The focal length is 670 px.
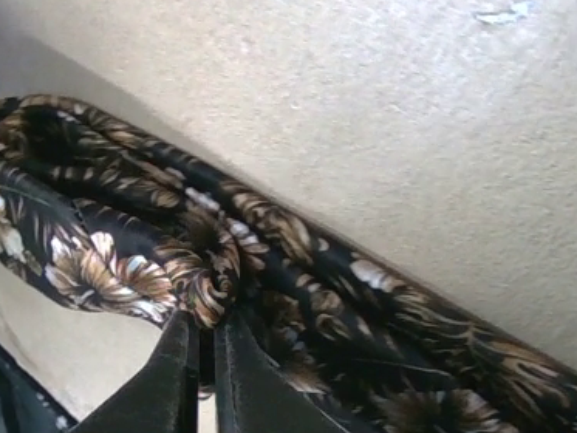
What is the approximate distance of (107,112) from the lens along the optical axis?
16.2 cm

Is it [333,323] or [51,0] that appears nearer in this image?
[333,323]

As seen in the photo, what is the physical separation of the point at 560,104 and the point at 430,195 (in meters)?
0.026

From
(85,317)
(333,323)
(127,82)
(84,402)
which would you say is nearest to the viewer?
(333,323)

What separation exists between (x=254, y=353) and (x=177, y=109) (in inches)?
2.32

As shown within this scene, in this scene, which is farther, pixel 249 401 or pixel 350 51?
pixel 350 51

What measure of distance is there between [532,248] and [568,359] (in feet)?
0.067

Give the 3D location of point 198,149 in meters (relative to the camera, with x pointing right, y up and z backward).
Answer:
(-0.020, 0.014, -0.146)

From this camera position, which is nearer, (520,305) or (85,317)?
(520,305)

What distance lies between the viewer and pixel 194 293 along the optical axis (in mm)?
131

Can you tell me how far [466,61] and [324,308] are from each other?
52 mm

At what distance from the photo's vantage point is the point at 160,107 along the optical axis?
0.486ft

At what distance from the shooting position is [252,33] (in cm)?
12.2

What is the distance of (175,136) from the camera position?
0.150m

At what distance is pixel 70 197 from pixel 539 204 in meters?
0.095

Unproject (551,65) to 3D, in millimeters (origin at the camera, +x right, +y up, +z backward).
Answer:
(34, 20, -93)

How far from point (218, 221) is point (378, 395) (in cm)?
4.7

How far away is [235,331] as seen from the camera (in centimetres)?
12.5

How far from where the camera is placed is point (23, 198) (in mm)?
147

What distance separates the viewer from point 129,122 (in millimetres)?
158

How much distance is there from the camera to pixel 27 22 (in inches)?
6.53

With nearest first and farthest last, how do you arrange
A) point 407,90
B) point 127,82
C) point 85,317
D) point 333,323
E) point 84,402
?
point 407,90 < point 333,323 < point 127,82 < point 85,317 < point 84,402

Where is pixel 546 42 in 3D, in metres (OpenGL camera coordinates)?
(0.033, 0.022, -0.092)
